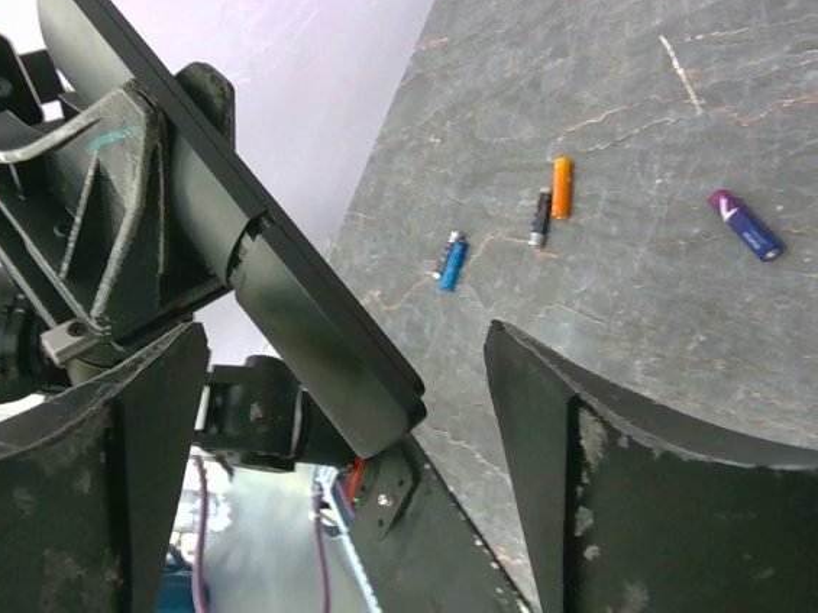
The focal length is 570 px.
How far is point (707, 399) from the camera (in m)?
0.269
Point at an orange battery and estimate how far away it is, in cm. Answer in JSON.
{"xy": [562, 164], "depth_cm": 38.5}
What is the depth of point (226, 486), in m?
0.815
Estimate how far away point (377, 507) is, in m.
0.466
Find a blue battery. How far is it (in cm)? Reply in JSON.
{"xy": [733, 210], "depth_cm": 27.3}
